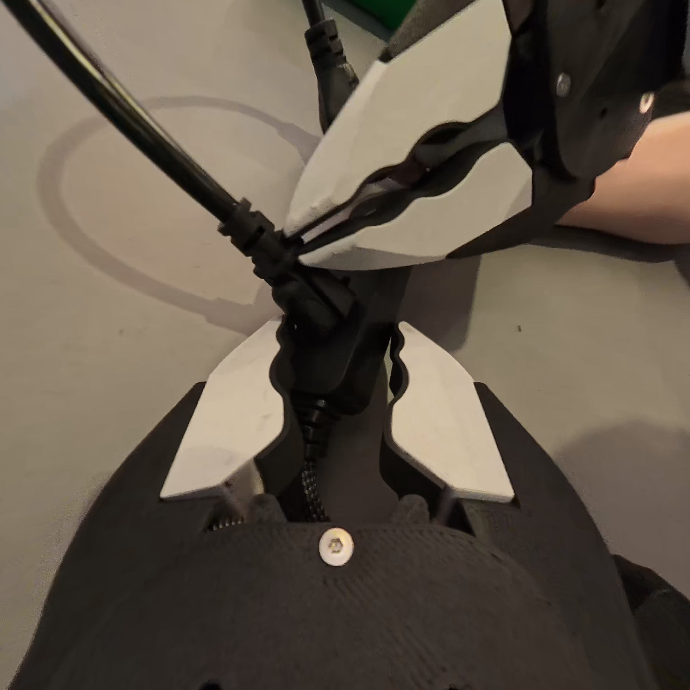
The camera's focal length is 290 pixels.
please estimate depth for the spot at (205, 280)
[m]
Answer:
That's 0.150 metres.
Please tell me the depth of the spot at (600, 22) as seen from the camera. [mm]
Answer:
I'd estimate 93 millimetres.
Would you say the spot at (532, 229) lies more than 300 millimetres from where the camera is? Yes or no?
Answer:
No.
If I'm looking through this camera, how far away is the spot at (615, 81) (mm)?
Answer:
102 millimetres from the camera.
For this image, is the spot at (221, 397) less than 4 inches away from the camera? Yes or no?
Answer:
Yes.
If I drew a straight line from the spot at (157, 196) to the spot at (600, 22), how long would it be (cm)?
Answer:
Roughly 19.6 centimetres in a straight line.
